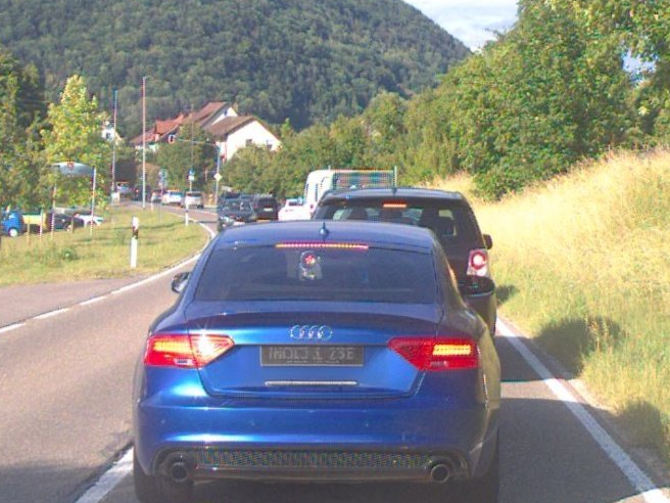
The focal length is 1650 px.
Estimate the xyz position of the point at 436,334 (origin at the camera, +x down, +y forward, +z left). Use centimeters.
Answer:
(36, 760, -47)

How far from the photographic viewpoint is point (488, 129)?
2544 inches

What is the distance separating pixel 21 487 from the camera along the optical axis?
8958mm

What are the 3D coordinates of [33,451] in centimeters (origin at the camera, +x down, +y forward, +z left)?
(114, 1010, 180)

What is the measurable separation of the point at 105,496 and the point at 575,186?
137ft

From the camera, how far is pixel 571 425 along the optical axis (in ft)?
37.7

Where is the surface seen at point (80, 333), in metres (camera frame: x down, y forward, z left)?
(0.88, 19.00, 2.86)

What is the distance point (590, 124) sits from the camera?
63.4 m

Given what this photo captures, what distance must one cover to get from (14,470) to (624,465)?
351cm

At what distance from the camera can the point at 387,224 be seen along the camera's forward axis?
9339 mm

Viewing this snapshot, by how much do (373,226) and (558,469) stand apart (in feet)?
6.06

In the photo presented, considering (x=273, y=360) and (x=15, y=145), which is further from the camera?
(x=15, y=145)

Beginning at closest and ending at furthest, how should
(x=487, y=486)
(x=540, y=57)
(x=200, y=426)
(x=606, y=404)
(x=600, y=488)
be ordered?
(x=200, y=426) < (x=487, y=486) < (x=600, y=488) < (x=606, y=404) < (x=540, y=57)

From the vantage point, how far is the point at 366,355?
7.70m

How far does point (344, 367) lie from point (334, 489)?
807mm

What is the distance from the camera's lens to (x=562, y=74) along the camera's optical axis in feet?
184

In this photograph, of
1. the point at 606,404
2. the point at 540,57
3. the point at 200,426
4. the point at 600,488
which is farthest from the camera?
the point at 540,57

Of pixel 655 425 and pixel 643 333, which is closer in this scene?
pixel 655 425

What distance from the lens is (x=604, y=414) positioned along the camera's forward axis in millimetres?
12115

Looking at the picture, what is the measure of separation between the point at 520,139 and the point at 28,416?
49.0 m

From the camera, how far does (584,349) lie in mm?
15761

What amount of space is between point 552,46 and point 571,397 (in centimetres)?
4518

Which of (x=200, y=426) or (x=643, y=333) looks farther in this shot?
(x=643, y=333)
